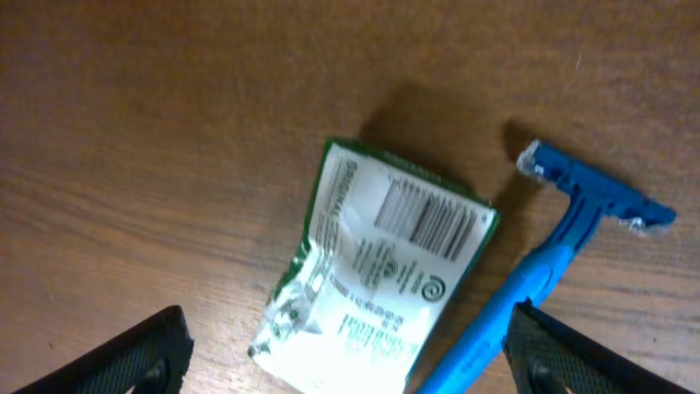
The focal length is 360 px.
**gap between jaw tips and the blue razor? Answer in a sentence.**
The gap between the jaw tips and the blue razor is about 8.1 centimeters.

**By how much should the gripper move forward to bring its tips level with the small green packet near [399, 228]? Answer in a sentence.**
The approach depth from the fingertips to the small green packet is about 1.7 centimeters.

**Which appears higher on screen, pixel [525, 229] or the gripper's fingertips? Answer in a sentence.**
In the picture, pixel [525, 229] appears higher than the gripper's fingertips.

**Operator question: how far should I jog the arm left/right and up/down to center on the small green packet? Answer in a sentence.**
To aim the arm at the small green packet, jog it 1.5 centimeters right and 2.0 centimeters up.

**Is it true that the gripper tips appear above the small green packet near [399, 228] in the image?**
No.

